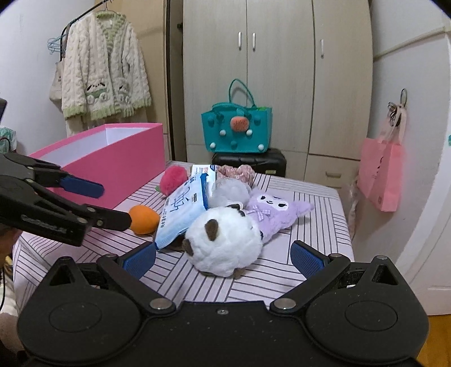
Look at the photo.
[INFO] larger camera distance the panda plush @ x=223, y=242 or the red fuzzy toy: the red fuzzy toy
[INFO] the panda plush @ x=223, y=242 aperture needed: 7.3 centimeters
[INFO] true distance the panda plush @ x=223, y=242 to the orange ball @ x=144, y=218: 12.7 centimeters
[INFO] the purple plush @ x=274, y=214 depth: 26.2 centimeters
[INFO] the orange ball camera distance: 25.6 centimeters
